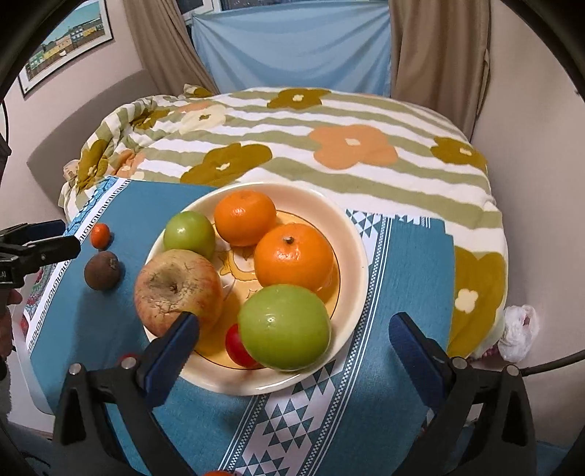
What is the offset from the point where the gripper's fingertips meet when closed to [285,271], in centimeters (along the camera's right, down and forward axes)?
(-0.6, -2.2, 2.1)

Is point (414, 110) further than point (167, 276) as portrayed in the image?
Yes

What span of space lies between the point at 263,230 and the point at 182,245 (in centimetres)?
7.2

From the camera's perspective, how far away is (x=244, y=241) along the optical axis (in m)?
0.19

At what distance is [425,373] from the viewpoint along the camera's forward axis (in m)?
0.07

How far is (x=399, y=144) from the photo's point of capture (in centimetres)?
60.8

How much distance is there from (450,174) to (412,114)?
41.2 cm

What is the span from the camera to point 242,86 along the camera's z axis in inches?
48.21

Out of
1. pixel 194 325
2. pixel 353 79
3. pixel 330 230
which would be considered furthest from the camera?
pixel 353 79

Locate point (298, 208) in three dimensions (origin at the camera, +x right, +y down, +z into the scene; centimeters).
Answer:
(0.6, -4.2, 22.3)

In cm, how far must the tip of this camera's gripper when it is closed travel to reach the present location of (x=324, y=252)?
5.0

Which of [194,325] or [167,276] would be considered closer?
[194,325]

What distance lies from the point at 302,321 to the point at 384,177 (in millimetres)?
532

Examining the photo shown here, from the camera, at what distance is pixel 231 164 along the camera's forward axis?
0.63 m

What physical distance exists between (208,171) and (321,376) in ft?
2.15

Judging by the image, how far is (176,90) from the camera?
1240mm

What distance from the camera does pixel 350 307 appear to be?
152 mm

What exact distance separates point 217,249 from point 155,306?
104mm

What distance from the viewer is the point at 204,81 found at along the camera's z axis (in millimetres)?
1184

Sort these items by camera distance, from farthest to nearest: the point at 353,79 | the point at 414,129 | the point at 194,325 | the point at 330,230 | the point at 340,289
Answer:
1. the point at 353,79
2. the point at 414,129
3. the point at 330,230
4. the point at 340,289
5. the point at 194,325

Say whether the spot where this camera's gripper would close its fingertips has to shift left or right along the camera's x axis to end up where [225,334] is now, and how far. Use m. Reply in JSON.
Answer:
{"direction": "left", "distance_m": 0.057}

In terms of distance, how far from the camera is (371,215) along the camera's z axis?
0.22 m

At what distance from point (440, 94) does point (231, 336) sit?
139.1 cm

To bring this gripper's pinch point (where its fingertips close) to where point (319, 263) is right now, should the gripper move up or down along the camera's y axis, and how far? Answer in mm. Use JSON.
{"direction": "up", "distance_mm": 28}

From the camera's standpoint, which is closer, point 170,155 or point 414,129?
point 414,129

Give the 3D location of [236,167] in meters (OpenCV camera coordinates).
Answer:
(-0.166, -0.243, 0.611)

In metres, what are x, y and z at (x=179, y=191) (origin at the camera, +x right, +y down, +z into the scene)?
(-0.169, -0.089, 0.296)
